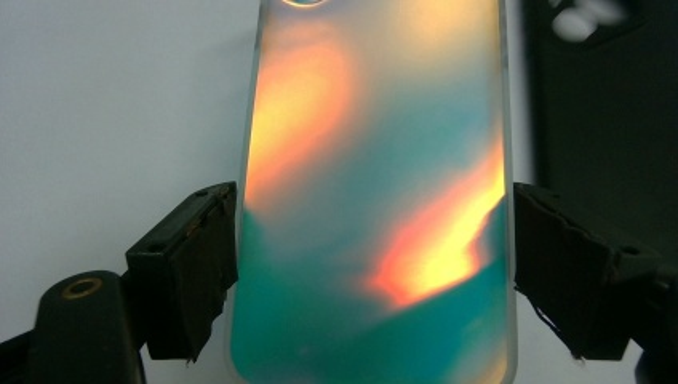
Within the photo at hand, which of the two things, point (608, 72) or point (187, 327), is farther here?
point (608, 72)

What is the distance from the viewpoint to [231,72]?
167mm

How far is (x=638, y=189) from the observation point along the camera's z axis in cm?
13.5

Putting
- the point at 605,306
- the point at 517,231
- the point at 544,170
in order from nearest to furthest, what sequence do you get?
the point at 605,306, the point at 517,231, the point at 544,170

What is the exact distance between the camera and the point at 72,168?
0.494 feet

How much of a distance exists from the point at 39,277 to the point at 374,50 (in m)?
0.152

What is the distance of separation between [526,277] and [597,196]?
8.3cm

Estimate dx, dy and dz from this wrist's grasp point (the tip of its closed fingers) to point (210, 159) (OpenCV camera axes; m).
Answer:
(-0.066, -0.022, 0.038)

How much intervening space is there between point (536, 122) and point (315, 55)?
108 mm

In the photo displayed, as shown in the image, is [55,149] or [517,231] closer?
[517,231]

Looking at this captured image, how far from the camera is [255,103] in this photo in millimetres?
92

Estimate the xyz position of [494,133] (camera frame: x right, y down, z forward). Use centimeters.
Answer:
(3.8, -1.4, 8.5)

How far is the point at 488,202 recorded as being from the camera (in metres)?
0.081

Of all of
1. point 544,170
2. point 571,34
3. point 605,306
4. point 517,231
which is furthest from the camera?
point 571,34

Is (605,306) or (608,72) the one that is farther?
(608,72)

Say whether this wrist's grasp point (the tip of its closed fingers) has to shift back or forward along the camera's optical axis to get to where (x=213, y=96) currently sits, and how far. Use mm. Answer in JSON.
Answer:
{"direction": "forward", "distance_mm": 49}

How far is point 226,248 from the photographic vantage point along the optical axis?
0.081 metres

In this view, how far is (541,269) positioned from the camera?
0.074 meters

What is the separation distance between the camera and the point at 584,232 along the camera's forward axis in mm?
65

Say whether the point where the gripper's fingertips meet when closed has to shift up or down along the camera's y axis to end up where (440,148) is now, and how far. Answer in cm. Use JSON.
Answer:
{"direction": "up", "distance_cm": 1.8}

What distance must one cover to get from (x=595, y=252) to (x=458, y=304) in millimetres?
29

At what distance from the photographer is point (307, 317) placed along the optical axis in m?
0.081

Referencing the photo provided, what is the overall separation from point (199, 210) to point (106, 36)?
156 mm

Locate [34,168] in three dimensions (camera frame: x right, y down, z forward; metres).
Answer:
(-0.133, -0.010, 0.150)

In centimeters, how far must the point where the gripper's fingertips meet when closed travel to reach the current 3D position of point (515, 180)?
7.5

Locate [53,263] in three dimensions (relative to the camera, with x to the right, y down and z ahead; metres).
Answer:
(-0.114, 0.028, 0.137)

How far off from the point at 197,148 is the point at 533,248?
0.442 feet
